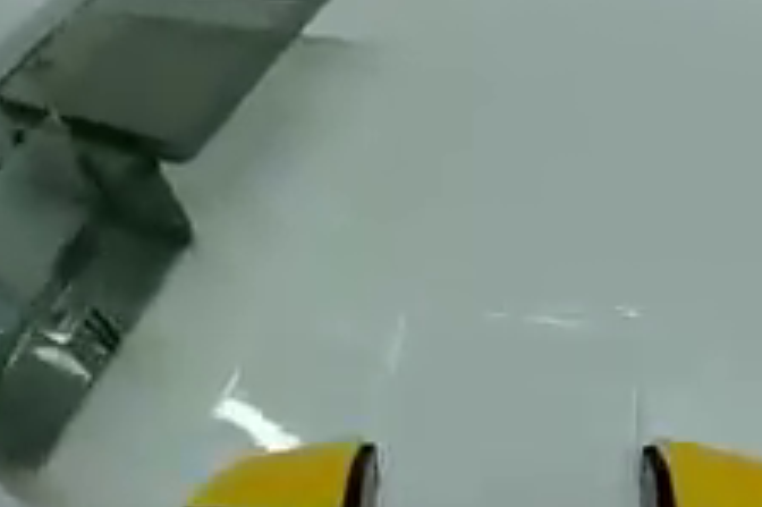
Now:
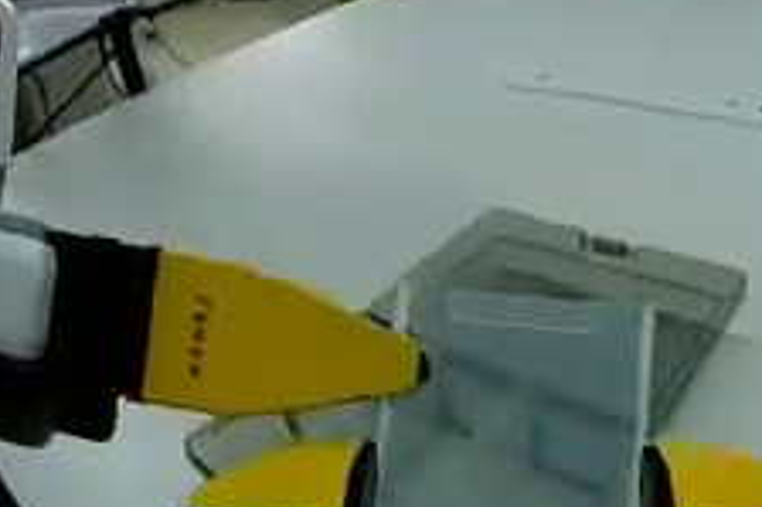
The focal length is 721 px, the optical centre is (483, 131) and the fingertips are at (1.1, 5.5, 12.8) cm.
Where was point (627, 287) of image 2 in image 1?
[216, 6]
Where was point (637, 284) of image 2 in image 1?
[225, 0]
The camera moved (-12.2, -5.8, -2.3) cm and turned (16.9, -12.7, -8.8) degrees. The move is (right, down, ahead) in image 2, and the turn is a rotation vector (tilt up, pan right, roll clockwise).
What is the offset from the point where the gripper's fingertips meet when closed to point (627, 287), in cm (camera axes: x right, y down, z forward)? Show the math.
In image 1: (216, 6)
Lens distortion: large, but it mostly cancels out here
Corrected for the turn = (216, 6) rotated by (-16.9, 12.7, 8.8) degrees = (394, 196)
Disparity in x = 394 - 627 = -233 px
Pixels from centre = 394 - 483 = -89 px
Depth = (focal length * move right - pixels from centre * move ahead) / disparity = (721 * (-12.2) - (-89) * (-2.3)) / (-233) = (-8796.2 - 204.7) / (-233) = -9000.9 / (-233) = 38.6 cm
Right of the camera ~ 7.9 cm
Down from the camera ~ 8.6 cm
Offset = (right, down, depth) - fingertips = (7.9, 8.6, 38.6) - (1.1, 5.5, 12.8) = (6.8, 3.1, 25.8) cm
Between the fingers? no
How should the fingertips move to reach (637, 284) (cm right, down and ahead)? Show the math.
In image 1: (225, 0)
Lens distortion: large, but it mostly cancels out here
Corrected for the turn = (225, 0) rotated by (-16.9, 12.7, 8.8) degrees = (403, 192)
Disparity in x = 403 - 637 = -234 px
Pixels from centre = 403 - 483 = -80 px
Depth = (focal length * move right - pixels from centre * move ahead) / disparity = (721 * (-12.2) - (-80) * (-2.3)) / (-234) = (-8796.2 - 184) / (-234) = -8980.2 / (-234) = 38.4 cm
Right of the camera ~ 8.5 cm
Down from the camera ~ 8.4 cm
Offset = (right, down, depth) - fingertips = (8.5, 8.4, 38.4) - (1.1, 5.5, 12.8) = (7.4, 2.9, 25.6) cm
Between the fingers? no
